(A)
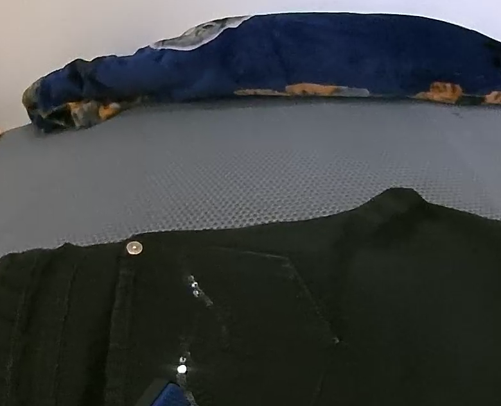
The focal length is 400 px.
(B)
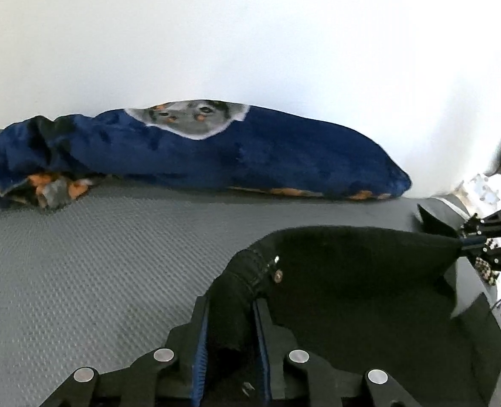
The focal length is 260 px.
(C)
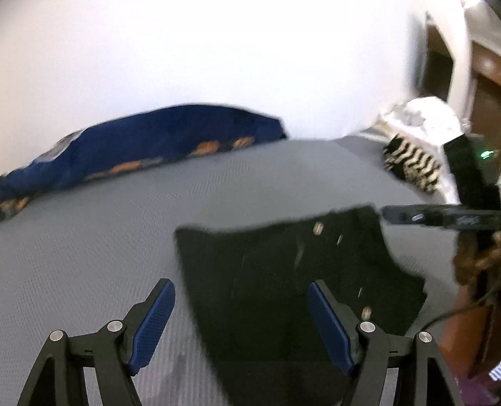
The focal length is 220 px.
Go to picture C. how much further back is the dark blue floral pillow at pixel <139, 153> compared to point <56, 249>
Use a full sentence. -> The additional distance from the camera to the dark blue floral pillow at pixel <139, 153>, beyond point <56, 249>, is 17.8 cm.
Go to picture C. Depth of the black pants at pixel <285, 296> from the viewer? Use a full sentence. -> The distance from the camera to the black pants at pixel <285, 296> is 21.4 cm.
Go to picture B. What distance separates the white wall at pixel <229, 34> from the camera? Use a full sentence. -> The camera is separated from the white wall at pixel <229, 34> by 30.5 cm.
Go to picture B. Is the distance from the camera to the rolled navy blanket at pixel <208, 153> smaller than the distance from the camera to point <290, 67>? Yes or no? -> yes
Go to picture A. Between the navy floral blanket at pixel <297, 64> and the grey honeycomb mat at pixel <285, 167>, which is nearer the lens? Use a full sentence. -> Weighing the grey honeycomb mat at pixel <285, 167> against the navy floral blanket at pixel <297, 64> for camera distance, the nearer is the grey honeycomb mat.
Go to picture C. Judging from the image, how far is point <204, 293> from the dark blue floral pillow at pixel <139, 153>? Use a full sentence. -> The actual distance between point <204, 293> and the dark blue floral pillow at pixel <139, 153> is close to 33.2 cm.
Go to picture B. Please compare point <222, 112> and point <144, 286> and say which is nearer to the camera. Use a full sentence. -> Of point <222, 112> and point <144, 286>, the lower depth value goes to point <144, 286>.
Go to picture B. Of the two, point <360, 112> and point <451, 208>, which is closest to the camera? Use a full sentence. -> From the camera's viewpoint, the closer of point <360, 112> and point <451, 208> is point <360, 112>.
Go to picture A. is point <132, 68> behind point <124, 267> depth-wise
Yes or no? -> yes
